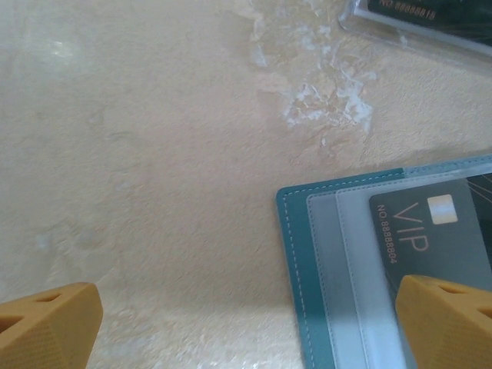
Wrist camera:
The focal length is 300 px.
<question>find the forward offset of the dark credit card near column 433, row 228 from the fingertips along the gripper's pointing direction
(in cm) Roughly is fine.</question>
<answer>~3 cm</answer>
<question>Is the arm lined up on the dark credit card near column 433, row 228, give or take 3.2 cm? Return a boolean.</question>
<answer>false</answer>
